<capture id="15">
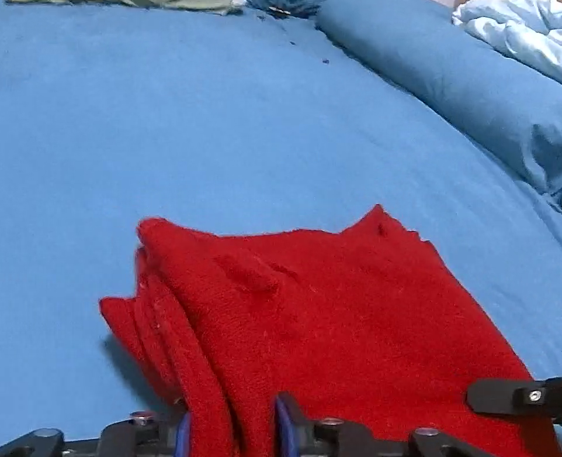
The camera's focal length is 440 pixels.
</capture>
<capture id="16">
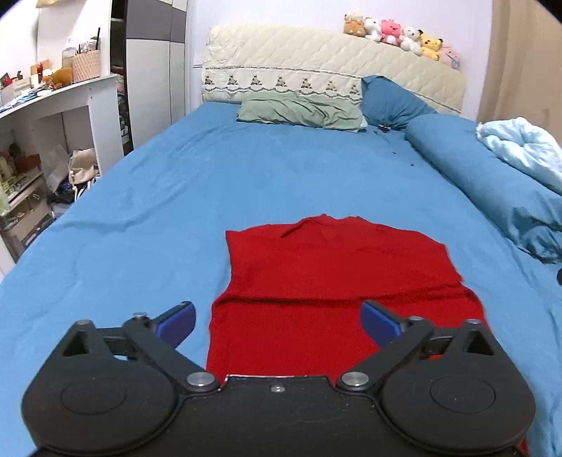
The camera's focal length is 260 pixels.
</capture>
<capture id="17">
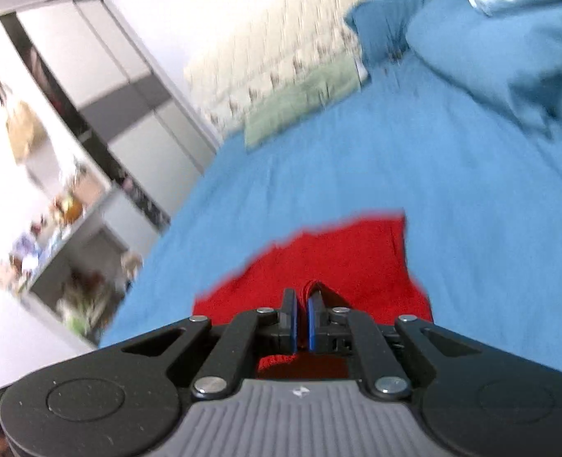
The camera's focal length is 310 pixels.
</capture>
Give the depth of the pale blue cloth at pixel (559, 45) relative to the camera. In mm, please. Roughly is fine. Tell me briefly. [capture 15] Maybe 601 mm.
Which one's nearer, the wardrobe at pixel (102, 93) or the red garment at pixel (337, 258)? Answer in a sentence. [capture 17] The red garment is nearer the lens.
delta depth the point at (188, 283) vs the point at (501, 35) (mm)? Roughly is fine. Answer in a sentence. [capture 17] The point at (188, 283) is farther by 357 mm.
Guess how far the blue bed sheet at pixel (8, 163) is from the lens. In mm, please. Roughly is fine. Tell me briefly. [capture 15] 293 mm or so.
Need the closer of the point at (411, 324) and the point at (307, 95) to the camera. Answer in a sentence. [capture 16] I'd say the point at (411, 324).
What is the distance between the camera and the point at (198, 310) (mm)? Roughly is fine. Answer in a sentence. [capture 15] It's 162 mm away.
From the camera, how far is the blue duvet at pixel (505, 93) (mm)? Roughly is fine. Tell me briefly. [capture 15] Depth: 607 mm.
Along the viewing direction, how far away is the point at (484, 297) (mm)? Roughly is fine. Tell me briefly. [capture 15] Around 329 mm.
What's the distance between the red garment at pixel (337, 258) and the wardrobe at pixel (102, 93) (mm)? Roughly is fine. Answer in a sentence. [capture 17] They're about 1462 mm apart.
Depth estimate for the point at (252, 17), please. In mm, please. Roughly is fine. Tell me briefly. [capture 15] Close to 1134 mm.
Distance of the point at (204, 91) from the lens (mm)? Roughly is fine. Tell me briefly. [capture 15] Maybe 522 mm.
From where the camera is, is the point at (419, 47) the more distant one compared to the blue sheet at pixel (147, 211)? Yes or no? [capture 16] Yes
